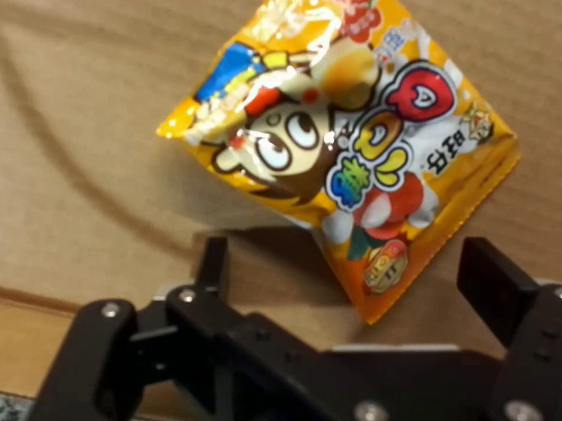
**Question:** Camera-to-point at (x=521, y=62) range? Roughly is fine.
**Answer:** 169 millimeters

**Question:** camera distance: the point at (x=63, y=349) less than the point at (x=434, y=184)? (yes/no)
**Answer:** Yes

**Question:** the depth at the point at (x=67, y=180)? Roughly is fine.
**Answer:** 145 millimeters

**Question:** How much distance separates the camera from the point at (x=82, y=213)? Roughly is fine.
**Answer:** 148 millimeters

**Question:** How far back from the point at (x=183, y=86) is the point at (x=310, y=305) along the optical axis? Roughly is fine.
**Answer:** 22 millimeters

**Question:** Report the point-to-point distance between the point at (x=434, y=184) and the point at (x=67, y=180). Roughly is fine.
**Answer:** 126 millimeters

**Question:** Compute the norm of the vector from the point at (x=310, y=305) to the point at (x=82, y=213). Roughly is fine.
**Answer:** 91 millimeters

